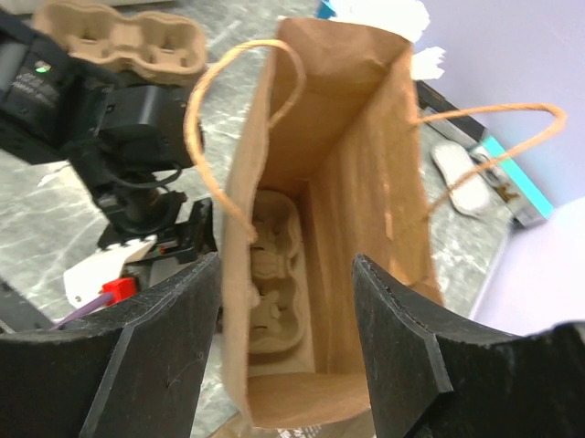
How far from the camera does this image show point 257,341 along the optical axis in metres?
0.442

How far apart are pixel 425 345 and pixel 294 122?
33.8 cm

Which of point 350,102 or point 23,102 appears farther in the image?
point 350,102

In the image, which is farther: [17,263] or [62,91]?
[17,263]

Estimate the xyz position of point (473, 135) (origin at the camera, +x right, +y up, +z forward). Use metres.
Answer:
(0.337, 0.158, 0.692)

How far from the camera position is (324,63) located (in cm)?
30.6

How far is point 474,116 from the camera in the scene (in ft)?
2.322

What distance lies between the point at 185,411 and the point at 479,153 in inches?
28.88

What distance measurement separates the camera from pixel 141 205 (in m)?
0.331

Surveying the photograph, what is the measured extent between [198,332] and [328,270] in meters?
0.336

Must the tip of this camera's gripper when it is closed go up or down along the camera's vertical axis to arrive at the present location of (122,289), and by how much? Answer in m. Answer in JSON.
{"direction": "down", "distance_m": 0.041}

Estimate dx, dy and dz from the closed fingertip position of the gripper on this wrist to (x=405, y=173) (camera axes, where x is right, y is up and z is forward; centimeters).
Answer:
(8.3, 5.0, 11.5)

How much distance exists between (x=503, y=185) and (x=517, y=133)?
3.97 inches

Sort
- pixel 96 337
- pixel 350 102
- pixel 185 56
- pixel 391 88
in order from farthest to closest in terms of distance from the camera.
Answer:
pixel 185 56
pixel 350 102
pixel 391 88
pixel 96 337

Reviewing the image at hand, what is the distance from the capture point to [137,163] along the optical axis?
11.60 inches

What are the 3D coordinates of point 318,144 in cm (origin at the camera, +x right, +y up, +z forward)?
(2.3, 8.6, 42.6)

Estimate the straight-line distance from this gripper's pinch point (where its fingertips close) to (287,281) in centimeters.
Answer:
33.0

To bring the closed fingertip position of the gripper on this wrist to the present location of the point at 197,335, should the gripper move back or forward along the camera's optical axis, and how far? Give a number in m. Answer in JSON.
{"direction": "back", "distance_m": 0.035}

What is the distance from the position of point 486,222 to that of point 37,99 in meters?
0.703

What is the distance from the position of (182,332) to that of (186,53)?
55.3cm

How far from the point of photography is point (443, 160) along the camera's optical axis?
684mm

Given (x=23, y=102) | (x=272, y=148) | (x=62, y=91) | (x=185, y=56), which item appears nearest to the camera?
(x=23, y=102)

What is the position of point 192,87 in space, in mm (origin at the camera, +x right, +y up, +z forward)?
(-169, 206, 567)

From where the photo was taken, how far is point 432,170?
2.238ft

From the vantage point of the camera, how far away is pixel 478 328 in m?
0.073

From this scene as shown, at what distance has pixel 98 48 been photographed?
512mm

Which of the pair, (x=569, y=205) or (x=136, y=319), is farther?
(x=569, y=205)
